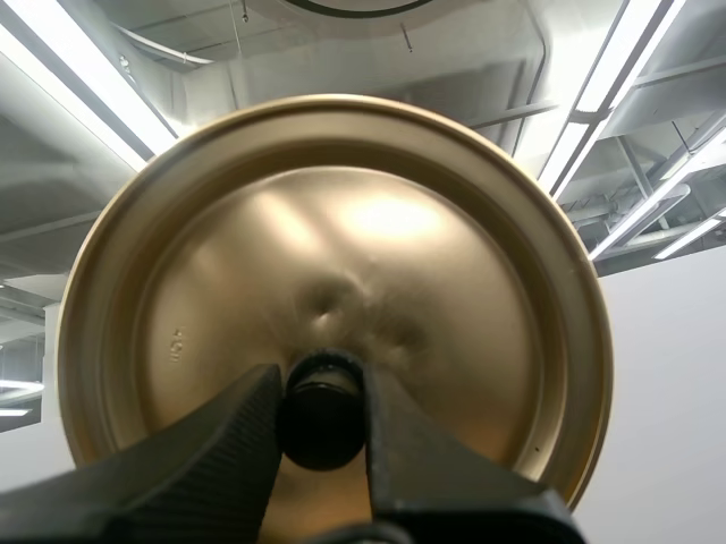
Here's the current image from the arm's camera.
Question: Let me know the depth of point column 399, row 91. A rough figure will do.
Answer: approx. 201 centimetres

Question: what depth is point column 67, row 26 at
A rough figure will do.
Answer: approx. 133 centimetres

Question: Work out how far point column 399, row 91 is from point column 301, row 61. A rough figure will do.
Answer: approx. 46 centimetres

